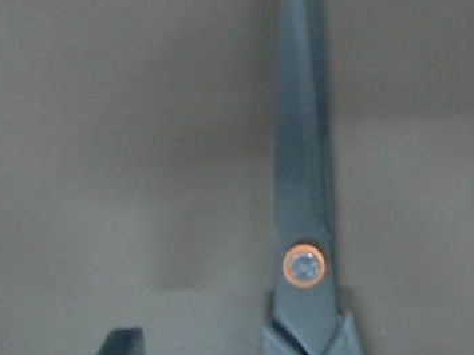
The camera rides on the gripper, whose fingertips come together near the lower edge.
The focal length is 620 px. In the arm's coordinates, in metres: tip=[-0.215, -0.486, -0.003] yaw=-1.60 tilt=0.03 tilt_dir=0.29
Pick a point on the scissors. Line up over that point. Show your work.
Scissors: pixel (305, 193)
Going straight down, the gripper lands at: (330, 340)
Gap right in the picture ≈ -0.005 m
Gap up in the picture ≈ 0.039 m
Picture right, in the arm's axes = (cos(yaw), sin(yaw)) = (cos(-1.60), sin(-1.60)) = (-0.029, -1.000)
Picture up, in the arm's axes = (-sin(yaw), cos(yaw)) = (1.000, -0.029)
Move = gap right × picture right + gap up × picture up = -0.005 × (-0.029, -1.000) + 0.039 × (1.000, -0.029) = (0.039, 0.004) m
Goal = tip + move = (-0.215, -0.486) + (0.039, 0.004) = (-0.176, -0.482) m
Distance to move = √(0.039² + 0.004²) = 0.039 m
Lined up to begin with (within 0.02 m)? 0.039 ≥ 0.02, so no
